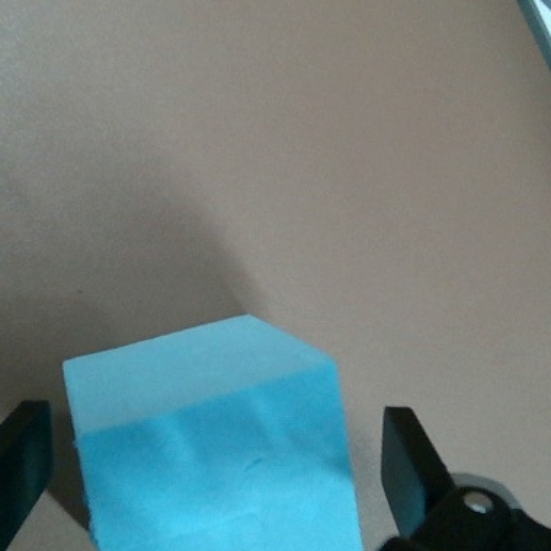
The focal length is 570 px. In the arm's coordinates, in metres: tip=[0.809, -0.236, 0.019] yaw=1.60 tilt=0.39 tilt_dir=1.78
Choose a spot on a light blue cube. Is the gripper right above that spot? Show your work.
Light blue cube: at (208, 447)
Going straight down, the gripper lands at: (217, 434)
Error right in the picture ≈ -0.015 m
Error up in the picture ≈ 0.014 m (measured parallel to the ground, though from here the point appears below the landing spot)
Picture right, in the arm's axes = (cos(yaw), sin(yaw)) = (cos(1.60), sin(1.60)) = (-0.029, 1.000)
Picture up, in the arm's axes = (-sin(yaw), cos(yaw)) = (-1.000, -0.029)
Move = error right × picture right + error up × picture up = -0.015 × (-0.029, 1.000) + 0.014 × (-1.000, -0.029) = (-0.014, -0.015) m
Goal = tip + move = (0.809, -0.236) + (-0.014, -0.015) = (0.795, -0.251) m
Distance to move = √((-0.014)² + (-0.015)²) = 0.021 m
Lined up (within 0.02 m)? 0.021 ≥ 0.02, so no
